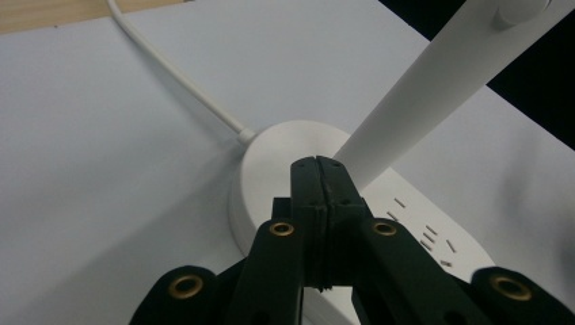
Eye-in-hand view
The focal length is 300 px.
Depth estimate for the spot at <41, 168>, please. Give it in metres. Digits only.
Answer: 0.140
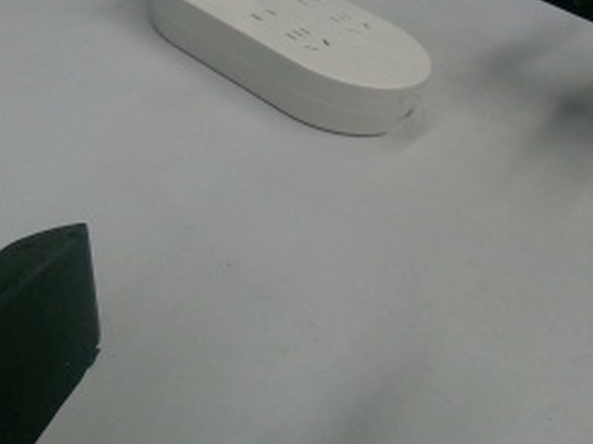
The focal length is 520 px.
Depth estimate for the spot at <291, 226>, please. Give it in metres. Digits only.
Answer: 0.221
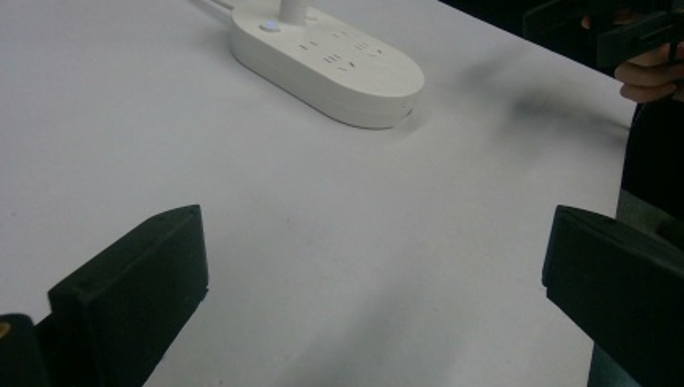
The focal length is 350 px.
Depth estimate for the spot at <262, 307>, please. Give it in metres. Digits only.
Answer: 0.162
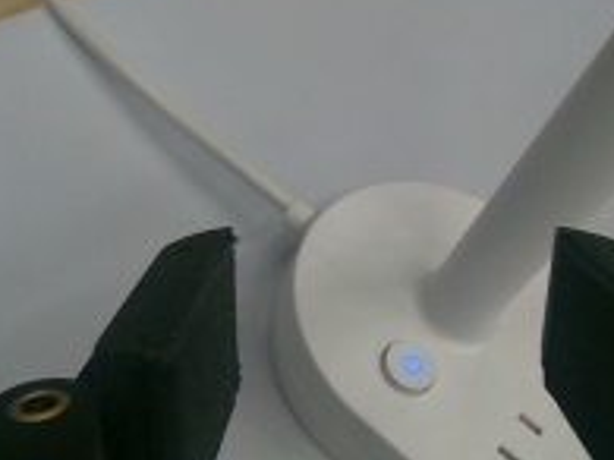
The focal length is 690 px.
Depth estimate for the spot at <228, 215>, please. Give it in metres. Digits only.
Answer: 0.243
